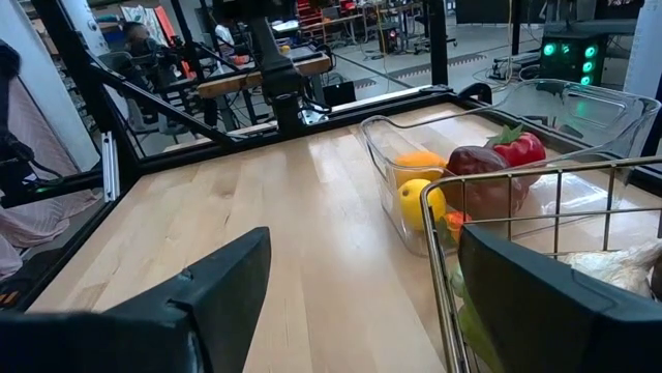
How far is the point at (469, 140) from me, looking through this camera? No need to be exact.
21 inches.
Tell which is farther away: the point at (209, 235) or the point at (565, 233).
The point at (209, 235).
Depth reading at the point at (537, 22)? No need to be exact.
138 inches.
